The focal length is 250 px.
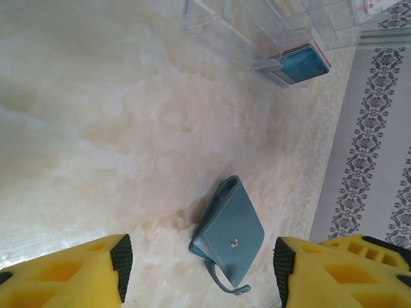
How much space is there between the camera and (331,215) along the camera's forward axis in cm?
74.6

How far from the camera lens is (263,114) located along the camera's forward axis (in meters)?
0.297

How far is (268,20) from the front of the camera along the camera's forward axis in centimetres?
25.6

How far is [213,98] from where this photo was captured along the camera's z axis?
0.693 ft

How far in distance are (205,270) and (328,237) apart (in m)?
0.626

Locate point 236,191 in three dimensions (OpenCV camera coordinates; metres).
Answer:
(0.033, 0.033, 0.237)

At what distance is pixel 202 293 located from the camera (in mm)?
268

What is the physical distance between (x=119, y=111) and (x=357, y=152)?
2.505 feet

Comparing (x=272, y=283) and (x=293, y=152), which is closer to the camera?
(x=293, y=152)

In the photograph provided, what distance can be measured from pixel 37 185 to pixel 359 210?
803mm

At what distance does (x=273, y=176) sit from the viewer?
0.368 meters

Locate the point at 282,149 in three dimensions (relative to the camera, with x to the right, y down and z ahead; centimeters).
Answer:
(12.0, -1.0, 37.4)

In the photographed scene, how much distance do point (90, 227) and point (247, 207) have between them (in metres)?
0.165

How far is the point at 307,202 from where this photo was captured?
0.584 metres

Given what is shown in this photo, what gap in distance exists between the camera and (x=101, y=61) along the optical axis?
12.9 cm

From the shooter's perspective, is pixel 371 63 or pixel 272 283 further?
pixel 371 63

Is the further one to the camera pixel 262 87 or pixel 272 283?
pixel 272 283
